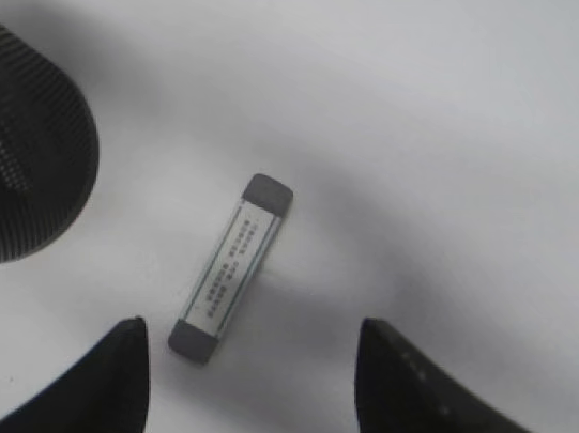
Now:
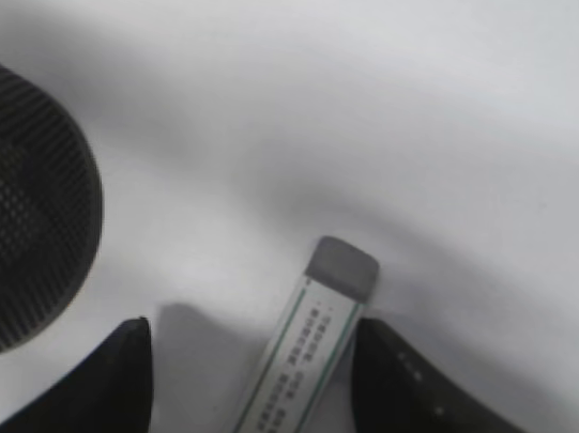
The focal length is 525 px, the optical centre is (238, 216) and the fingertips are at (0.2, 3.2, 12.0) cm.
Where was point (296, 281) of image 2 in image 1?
[235, 203]
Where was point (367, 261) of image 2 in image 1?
[284, 190]
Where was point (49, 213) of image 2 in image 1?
[64, 150]
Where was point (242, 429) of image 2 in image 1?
[196, 300]
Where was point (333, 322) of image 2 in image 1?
[259, 229]
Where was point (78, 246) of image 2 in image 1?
[83, 176]
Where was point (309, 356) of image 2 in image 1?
[243, 251]
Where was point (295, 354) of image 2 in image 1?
[233, 250]
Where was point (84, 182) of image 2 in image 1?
[86, 132]
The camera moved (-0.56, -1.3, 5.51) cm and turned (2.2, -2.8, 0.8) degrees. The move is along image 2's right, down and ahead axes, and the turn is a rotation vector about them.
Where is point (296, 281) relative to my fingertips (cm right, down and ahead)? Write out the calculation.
Match in image 1: (235, 203)
Lens distortion: small
With the camera's turn undone = (235, 203) rotated by (-2.2, 2.8, -0.8) degrees = (261, 223)
Parallax in y = 223 - 281 = -58 px
Pixels from centre = 223 - 216 = 7 px
Depth = (focal length × move down - pixels from centre × move ahead) / parallax = (525 × (-1.3) - 7 × 5.51) / (-58) = (-682.5 - 38.57) / (-58) = -721.07 / (-58) = 12.4 cm
Right of the camera = (x - centre x) × depth / focal length = (296 - 238) × 12.4 / 525 = 1.4 cm
Down from the camera = (y - centre y) × depth / focal length = (281 - 216) × 12.4 / 525 = 1.5 cm
From the fingertips = (right, down, depth) - fingertips = (1.4, 1.5, 12.4) - (0.2, 3.2, 12.0) = (1.2, -1.7, 0.4) cm
Between the fingers? maybe
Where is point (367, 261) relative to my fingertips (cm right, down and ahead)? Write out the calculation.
Match in image 1: (284, 190)
Lens distortion: small
With the camera's turn undone = (284, 190) rotated by (-2.2, 2.8, -0.8) degrees = (310, 209)
Parallax in x = 310 - 367 = -57 px
Pixels from centre = 310 - 238 = 72 px
Depth = (focal length × move right - pixels from centre × move ahead) / parallax = (525 × (-0.56) - 72 × 5.51) / (-57) = (-294 - 396.72) / (-57) = -690.72 / (-57) = 12.1 cm
Right of the camera = (x - centre x) × depth / focal length = (367 - 238) × 12.1 / 525 = 3.0 cm
Down from the camera = (y - centre y) × depth / focal length = (261 - 216) × 12.1 / 525 = 1.0 cm
From the fingertips = (right, down, depth) - fingertips = (3.0, 1.0, 12.1) - (0.2, 3.2, 12.0) = (2.8, -2.2, 0.1) cm
Between the fingers? no
